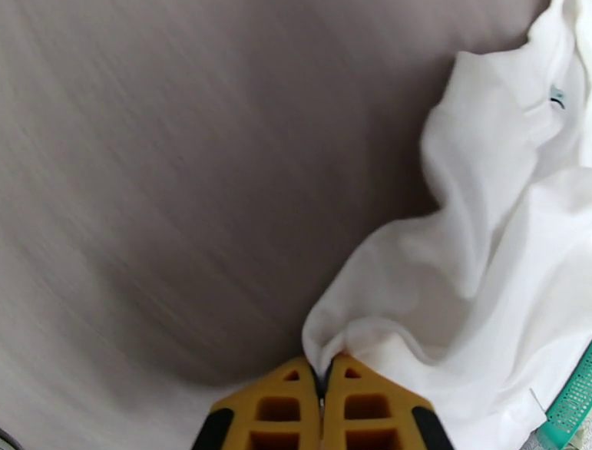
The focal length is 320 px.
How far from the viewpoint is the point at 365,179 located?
0.088 m

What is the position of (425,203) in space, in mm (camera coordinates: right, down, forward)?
(42, -7, 100)

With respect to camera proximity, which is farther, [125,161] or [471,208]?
[471,208]

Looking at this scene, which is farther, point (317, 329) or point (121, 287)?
point (317, 329)

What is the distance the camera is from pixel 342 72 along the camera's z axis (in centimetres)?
7.7

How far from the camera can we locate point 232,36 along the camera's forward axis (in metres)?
0.065

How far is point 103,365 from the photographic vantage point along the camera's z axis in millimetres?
70

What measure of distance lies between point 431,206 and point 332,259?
0.132 ft

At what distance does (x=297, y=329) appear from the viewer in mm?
91

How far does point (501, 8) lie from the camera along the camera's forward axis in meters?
0.097

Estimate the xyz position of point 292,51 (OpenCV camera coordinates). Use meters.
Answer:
(-0.001, -0.042, 0.071)

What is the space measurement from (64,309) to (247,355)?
0.054 metres

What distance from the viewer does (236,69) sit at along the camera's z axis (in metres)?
0.067

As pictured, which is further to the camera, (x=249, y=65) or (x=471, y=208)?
(x=471, y=208)

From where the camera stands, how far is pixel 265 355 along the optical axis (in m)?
0.089

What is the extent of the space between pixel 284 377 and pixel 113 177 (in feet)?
0.210

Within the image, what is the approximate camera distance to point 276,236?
0.268 feet

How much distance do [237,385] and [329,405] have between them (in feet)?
0.118

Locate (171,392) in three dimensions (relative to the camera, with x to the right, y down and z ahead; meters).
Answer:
(-0.037, 0.049, 0.080)

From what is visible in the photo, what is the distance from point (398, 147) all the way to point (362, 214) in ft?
0.075

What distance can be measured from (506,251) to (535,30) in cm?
11.8
